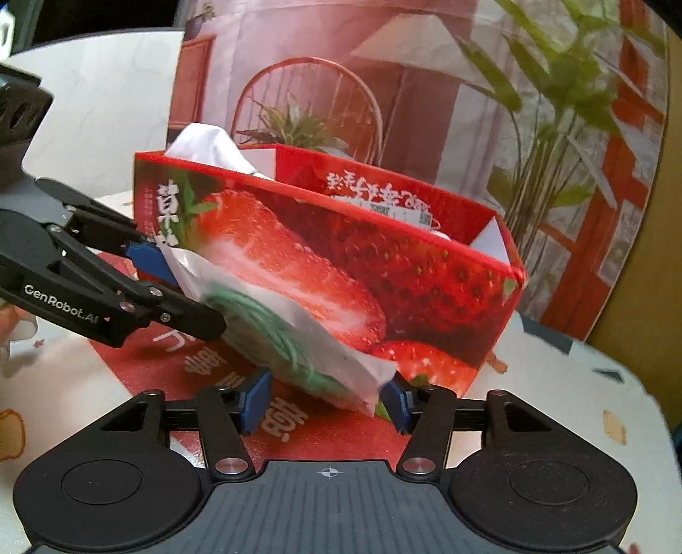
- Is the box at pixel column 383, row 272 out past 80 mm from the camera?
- Yes
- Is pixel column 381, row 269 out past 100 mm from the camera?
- Yes
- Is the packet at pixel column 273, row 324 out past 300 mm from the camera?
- No
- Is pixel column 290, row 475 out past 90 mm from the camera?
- No
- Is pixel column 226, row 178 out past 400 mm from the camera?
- No
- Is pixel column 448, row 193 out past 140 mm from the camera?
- Yes
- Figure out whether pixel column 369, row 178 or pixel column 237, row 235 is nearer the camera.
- Pixel column 237, row 235 is the nearer one.
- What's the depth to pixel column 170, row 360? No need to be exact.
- Pixel column 170, row 360 sits about 212 mm away.
